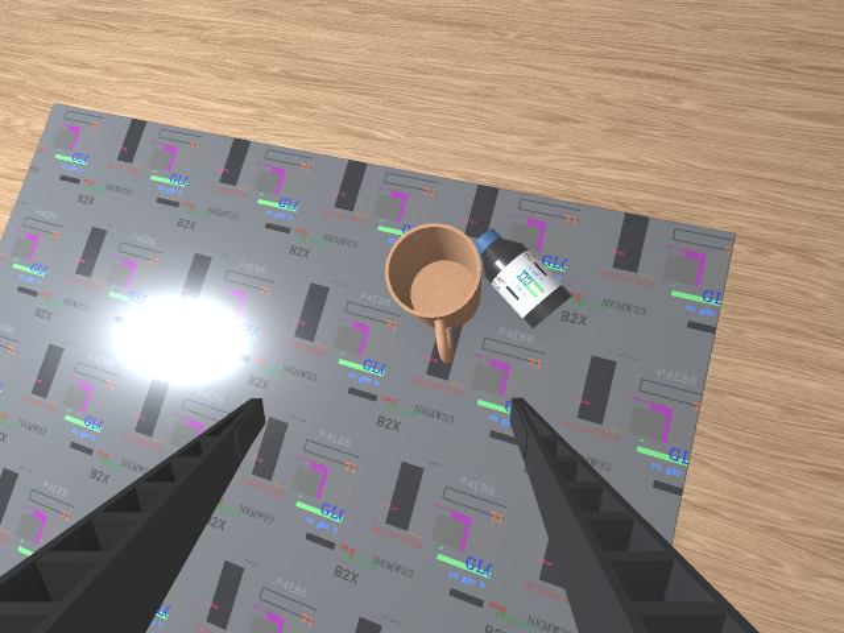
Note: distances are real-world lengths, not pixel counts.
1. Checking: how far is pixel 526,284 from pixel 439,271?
4.1 inches
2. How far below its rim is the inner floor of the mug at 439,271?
4.1 inches
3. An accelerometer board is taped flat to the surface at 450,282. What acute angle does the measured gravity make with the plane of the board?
90 deg
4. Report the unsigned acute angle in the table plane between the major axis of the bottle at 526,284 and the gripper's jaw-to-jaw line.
50 deg
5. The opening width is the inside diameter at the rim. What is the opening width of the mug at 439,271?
3.1 inches
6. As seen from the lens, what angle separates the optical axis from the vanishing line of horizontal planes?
78 deg
